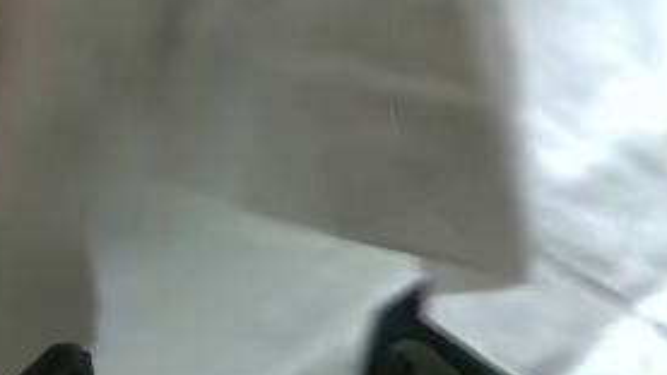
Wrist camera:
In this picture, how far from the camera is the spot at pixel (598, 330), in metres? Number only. 0.184
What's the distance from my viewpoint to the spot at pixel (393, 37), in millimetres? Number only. 143
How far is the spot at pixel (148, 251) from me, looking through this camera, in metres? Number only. 0.142
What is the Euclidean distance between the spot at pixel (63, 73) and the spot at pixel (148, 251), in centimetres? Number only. 3.7
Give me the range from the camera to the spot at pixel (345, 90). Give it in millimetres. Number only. 144
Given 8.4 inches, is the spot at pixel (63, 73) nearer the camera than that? yes
